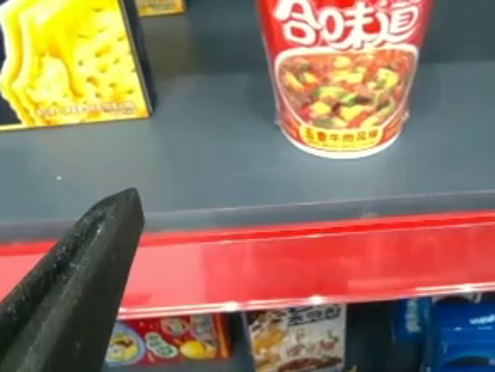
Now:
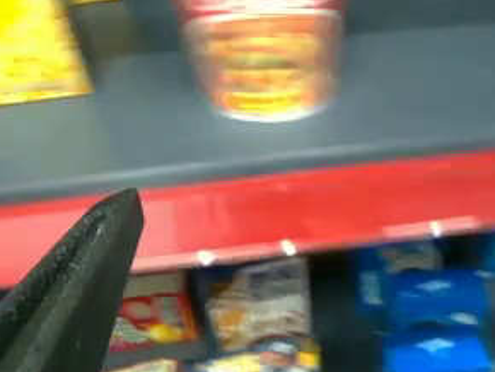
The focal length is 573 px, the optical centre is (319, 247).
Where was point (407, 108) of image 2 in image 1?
[491, 150]
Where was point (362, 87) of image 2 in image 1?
[441, 124]
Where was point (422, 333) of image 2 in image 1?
[468, 371]
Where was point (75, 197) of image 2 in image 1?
hidden
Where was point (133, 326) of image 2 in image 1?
[164, 341]
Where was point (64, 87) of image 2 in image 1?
[126, 110]
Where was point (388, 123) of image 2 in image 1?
[471, 167]
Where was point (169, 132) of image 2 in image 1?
[236, 165]
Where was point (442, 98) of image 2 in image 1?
out of view
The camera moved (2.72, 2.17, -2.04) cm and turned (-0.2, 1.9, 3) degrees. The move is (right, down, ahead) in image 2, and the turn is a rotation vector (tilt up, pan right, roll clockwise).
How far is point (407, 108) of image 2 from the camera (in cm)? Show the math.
Match in image 1: (491, 150)
Lens distortion: small
Without the rotation = (491, 150) rotated by (0.2, -1.9, -3) degrees = (465, 141)
Shift in x = 465 − 407 = 58 px
Pixels from centre = 465 − 319 = 146 px
Depth = (focal length × move right − pixels from centre × move ahead) / shift = (573 × 2.72 − 146 × (-2.04)) / 58 = (1558.56 − (-297.84)) / 58 = 1856.4 / 58 = 32.0 cm
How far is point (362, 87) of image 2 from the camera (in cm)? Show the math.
Match in image 1: (441, 124)
Lens distortion: small
Without the rotation = (441, 124) rotated by (0.2, -1.9, -3) degrees = (415, 117)
Shift in x = 415 − 362 = 53 px
Pixels from centre = 415 − 319 = 96 px
Depth = (focal length × move right − pixels from centre × move ahead) / shift = (573 × 2.72 − 96 × (-2.04)) / 53 = (1558.56 − (-195.84)) / 53 = 1754.4 / 53 = 33.1 cm
